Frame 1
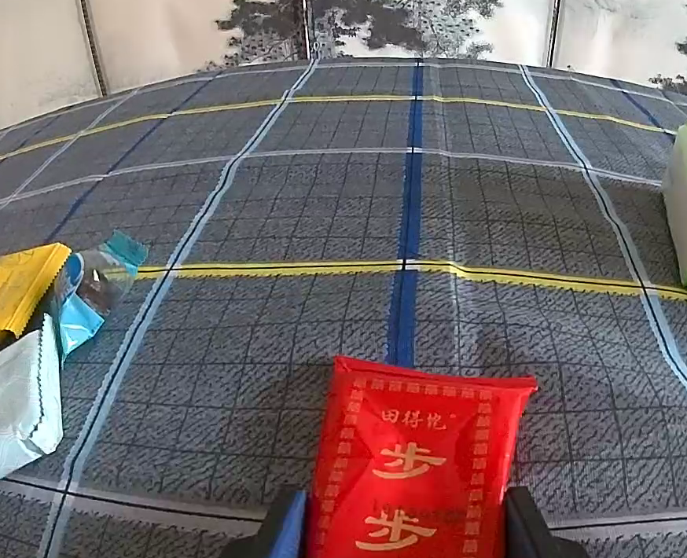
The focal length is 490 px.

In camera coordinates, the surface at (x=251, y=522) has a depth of 12 cm.
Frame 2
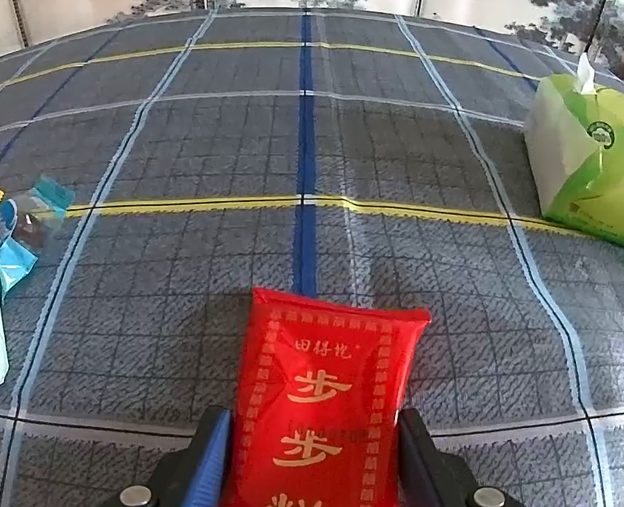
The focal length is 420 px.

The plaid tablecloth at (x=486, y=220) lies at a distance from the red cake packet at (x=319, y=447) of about 14 cm.
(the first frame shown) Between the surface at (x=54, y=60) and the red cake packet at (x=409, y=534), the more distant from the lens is the surface at (x=54, y=60).
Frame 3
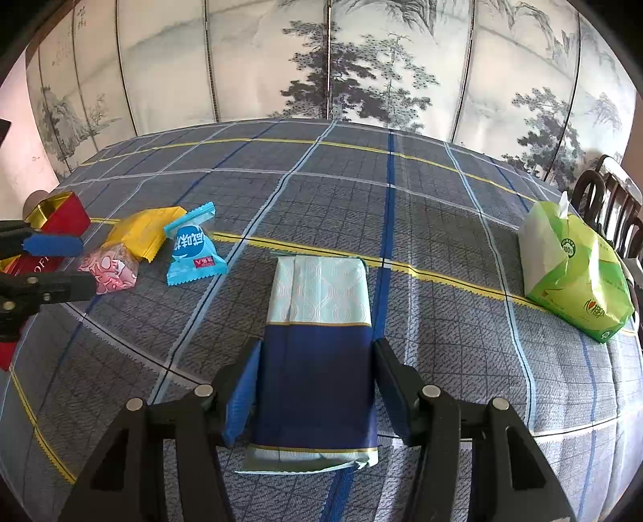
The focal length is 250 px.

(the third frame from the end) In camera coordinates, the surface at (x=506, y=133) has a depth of 30 cm.
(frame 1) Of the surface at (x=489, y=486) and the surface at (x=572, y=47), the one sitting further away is the surface at (x=572, y=47).
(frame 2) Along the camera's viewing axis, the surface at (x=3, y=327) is 14 cm out.
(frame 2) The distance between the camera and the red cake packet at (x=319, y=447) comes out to 10 cm.
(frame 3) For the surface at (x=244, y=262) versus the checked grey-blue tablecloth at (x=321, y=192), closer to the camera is the surface at (x=244, y=262).
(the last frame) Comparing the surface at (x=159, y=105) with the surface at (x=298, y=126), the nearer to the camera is the surface at (x=298, y=126).
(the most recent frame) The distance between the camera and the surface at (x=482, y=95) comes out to 56 cm.
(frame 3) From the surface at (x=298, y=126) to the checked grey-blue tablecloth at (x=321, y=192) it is 24 cm.
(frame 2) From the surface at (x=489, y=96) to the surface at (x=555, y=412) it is 25 cm.
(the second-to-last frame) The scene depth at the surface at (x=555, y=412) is 12 cm.
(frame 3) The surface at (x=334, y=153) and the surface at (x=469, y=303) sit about 24 cm from each other.
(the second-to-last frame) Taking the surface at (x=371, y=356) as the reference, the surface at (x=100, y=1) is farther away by 62 cm.
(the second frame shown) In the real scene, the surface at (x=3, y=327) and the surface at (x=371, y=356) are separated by 15 cm, point to point.
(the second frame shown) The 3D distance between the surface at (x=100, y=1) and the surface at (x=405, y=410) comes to 103 cm.
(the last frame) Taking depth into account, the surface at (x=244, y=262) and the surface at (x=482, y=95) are 100 cm apart.
